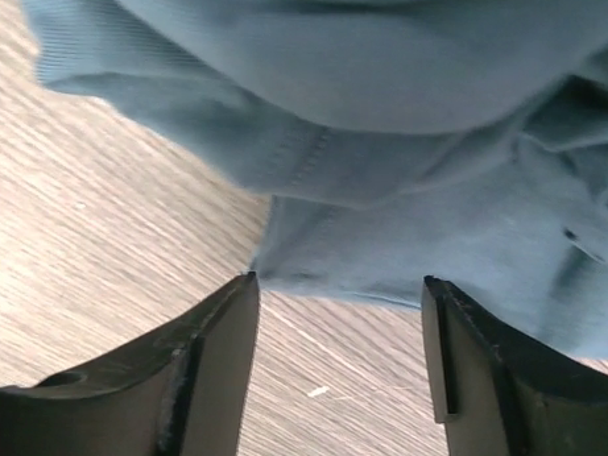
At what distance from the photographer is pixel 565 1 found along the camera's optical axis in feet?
0.23

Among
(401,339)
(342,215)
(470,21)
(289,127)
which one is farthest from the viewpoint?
(401,339)

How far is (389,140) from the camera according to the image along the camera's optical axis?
0.352 ft

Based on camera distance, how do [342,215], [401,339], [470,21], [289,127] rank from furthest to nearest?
1. [401,339]
2. [342,215]
3. [289,127]
4. [470,21]

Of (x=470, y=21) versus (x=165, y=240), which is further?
(x=165, y=240)

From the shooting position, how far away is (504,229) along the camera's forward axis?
15.6 centimetres

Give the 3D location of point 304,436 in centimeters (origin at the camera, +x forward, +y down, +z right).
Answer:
(22.0, 8.9, 0.0)

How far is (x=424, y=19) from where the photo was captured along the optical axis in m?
0.07

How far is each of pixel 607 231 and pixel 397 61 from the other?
0.292 ft

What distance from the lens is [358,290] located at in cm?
17.2

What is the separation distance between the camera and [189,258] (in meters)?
0.17

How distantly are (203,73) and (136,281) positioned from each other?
4.03 inches

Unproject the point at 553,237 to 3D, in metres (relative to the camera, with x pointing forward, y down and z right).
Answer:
(0.155, 0.003, 0.078)

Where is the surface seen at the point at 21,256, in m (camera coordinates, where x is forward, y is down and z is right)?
(0.175, 0.009, -0.091)

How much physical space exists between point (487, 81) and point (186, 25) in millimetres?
46

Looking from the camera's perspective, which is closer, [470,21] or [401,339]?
[470,21]

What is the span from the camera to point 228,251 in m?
0.17

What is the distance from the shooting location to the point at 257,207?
6.36 inches

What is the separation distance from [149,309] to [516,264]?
126 millimetres

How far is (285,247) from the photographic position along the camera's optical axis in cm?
16.0

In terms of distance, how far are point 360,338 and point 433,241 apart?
0.05m

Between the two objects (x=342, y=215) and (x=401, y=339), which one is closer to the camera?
(x=342, y=215)

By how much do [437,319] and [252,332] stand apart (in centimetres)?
5.1
